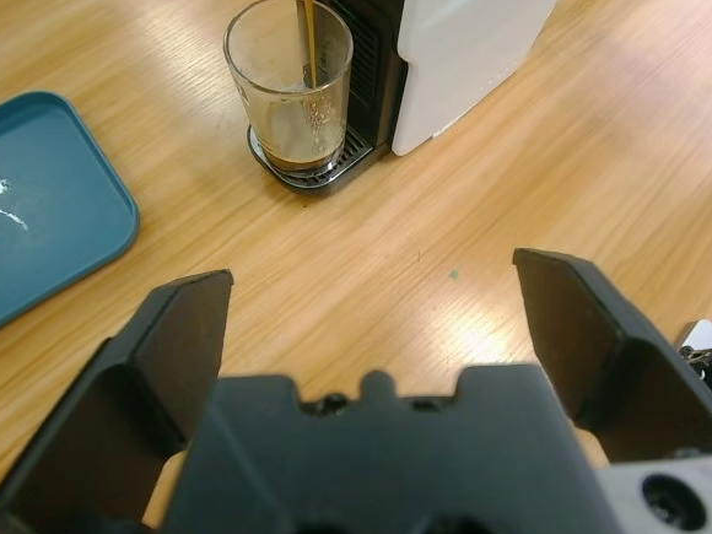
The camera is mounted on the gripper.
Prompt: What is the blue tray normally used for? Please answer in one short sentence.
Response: It is normally used for holding or carrying items.

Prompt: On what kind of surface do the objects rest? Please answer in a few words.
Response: A light wood-grain surface.

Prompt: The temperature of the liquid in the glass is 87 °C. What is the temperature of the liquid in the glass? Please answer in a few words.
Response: 87 °C.

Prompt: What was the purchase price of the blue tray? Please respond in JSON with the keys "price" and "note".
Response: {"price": null, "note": "The price of the tray cannot be determined from the photo."}

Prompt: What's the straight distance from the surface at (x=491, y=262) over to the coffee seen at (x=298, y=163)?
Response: About 17.1 cm.

